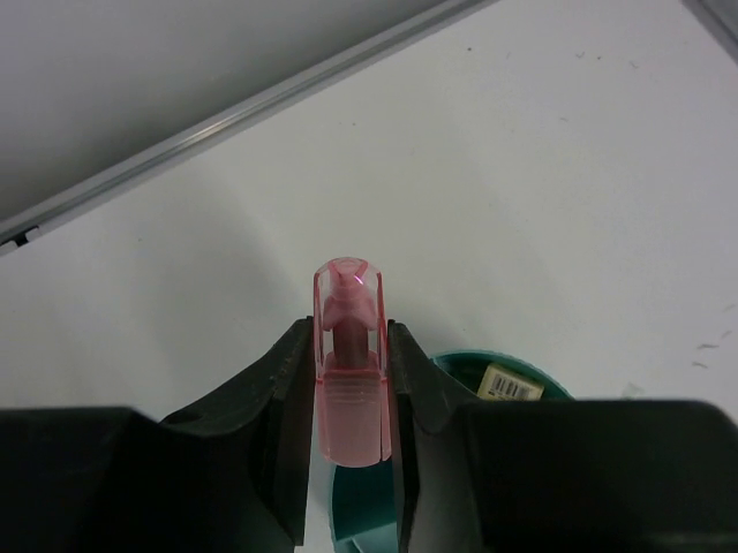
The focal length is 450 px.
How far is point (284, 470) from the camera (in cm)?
8.8
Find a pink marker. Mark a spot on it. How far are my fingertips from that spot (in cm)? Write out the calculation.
Where the fingertips would meet: at (352, 333), depth ≈ 14.9 cm
Pink marker: at (349, 340), depth ≈ 14.7 cm
Forward = object depth − fingertip depth = 14.7 − 14.9 = -0.2 cm
Right of the fingertips ≈ -0.1 cm
Down from the fingertips ≈ 0.2 cm
Straight-line distance = √(forward² + right² + down²) = √((-0.2)² + (-0.1)² + 0.2²) = 0.3 cm
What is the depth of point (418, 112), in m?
0.389
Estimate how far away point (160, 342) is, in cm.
32.4
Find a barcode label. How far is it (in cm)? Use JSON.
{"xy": [501, 385], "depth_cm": 26.3}
